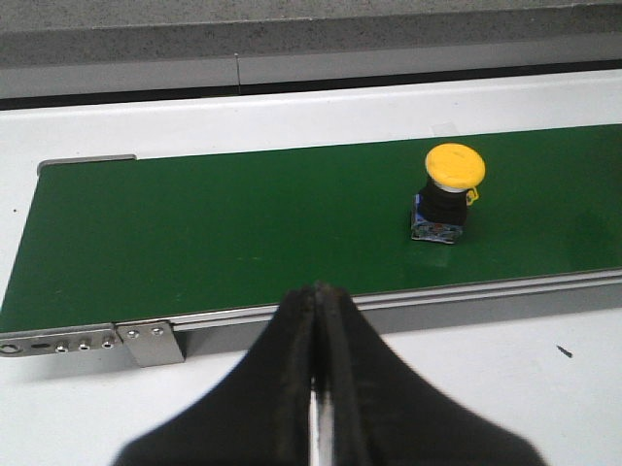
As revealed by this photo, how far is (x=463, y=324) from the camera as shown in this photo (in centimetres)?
39.0

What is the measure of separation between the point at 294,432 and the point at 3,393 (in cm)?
37.1

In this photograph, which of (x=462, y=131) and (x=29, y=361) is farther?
(x=462, y=131)

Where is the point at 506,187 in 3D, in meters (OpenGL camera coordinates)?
(0.158, 0.019, -0.389)

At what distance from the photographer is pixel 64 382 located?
350mm

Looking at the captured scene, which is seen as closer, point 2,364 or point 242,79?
point 2,364

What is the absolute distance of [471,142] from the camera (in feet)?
1.385

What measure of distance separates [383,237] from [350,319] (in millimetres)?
265

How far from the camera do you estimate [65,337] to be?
30.3cm

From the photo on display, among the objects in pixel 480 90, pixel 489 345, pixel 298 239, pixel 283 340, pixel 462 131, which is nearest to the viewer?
pixel 283 340

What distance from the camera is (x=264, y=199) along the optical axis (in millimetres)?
376

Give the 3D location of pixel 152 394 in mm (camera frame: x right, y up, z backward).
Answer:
(-116, -133, -348)

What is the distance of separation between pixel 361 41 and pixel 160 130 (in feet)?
0.778

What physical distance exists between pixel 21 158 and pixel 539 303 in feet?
1.662

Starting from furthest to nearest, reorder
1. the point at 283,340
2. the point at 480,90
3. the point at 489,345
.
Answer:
1. the point at 480,90
2. the point at 489,345
3. the point at 283,340

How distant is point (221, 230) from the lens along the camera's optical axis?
0.356 metres

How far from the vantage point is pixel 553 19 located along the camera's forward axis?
52.5 cm

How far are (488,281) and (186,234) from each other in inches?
8.64

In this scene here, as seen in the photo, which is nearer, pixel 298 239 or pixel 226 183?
pixel 298 239

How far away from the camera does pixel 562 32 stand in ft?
1.765

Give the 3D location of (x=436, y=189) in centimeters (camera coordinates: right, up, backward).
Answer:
(8.4, 1.5, -32.1)

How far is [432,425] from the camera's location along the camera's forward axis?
60 millimetres

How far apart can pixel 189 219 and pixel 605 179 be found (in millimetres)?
339
